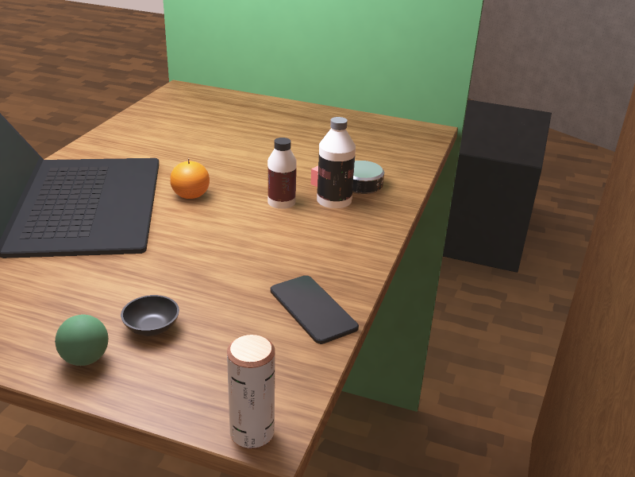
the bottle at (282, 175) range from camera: 127.0 centimetres
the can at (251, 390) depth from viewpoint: 77.0 centimetres
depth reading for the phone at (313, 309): 103.9 centimetres
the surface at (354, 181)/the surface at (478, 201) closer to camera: the surface at (354, 181)
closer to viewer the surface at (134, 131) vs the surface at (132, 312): the surface at (132, 312)
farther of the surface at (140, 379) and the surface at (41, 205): the surface at (41, 205)
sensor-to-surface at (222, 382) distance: 91.4 centimetres
